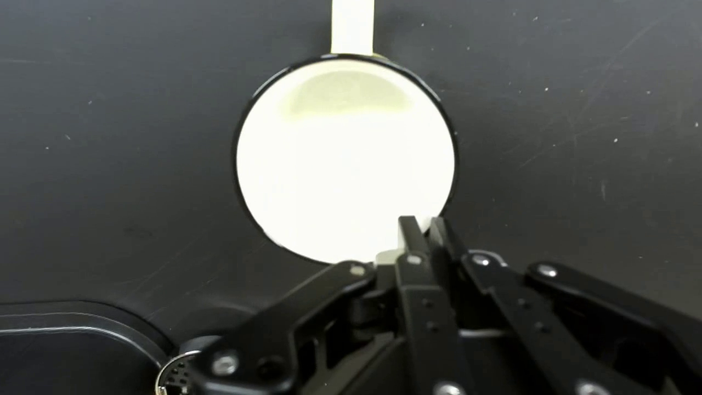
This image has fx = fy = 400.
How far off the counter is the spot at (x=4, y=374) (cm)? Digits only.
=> 2.1
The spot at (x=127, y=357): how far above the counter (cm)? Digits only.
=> 2.0
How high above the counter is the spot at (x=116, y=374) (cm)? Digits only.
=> 2.2
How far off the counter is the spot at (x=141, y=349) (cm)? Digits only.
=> 1.8
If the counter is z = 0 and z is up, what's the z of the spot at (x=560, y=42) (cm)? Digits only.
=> 0.0
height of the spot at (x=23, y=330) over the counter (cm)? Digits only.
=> 1.7
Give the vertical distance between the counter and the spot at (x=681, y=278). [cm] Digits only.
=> 0.0
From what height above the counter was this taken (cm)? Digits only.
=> 24.3
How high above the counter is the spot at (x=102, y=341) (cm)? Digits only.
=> 1.9
